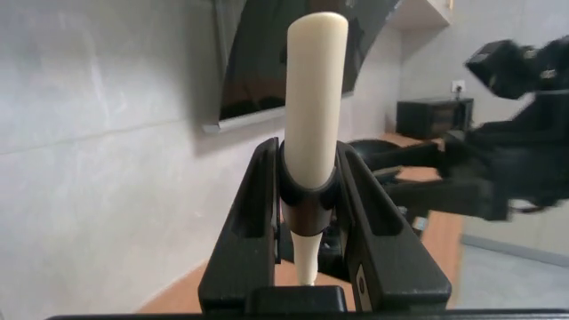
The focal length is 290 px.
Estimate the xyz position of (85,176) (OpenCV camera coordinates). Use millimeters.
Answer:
(-389, 26, 562)

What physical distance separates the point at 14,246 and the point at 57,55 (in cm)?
33.5

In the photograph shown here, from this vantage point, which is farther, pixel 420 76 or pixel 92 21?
pixel 420 76

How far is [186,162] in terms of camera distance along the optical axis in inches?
30.16

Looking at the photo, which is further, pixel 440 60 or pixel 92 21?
pixel 440 60

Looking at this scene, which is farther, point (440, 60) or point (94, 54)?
point (440, 60)

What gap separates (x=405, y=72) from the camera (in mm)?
1869

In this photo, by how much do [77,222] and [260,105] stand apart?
462 mm

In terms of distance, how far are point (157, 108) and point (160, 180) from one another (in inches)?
6.84

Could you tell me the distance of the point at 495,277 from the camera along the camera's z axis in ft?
5.21

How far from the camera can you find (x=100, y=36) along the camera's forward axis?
0.55 m

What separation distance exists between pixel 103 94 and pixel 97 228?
273 mm

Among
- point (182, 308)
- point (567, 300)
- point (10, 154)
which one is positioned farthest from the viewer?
point (567, 300)

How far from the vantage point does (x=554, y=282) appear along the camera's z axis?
160.0 centimetres

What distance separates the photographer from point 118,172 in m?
0.62

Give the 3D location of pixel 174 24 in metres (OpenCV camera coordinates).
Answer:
(-0.251, -0.319, 0.660)

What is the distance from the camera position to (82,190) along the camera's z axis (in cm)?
56.0

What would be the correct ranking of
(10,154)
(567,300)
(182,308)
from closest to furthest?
(10,154), (182,308), (567,300)

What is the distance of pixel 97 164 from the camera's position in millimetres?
578

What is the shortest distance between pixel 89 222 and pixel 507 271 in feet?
6.69

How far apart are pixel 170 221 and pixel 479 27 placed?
1897mm

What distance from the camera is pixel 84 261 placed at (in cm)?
58.3

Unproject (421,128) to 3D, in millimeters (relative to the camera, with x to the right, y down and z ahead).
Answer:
(829, -210, 1734)
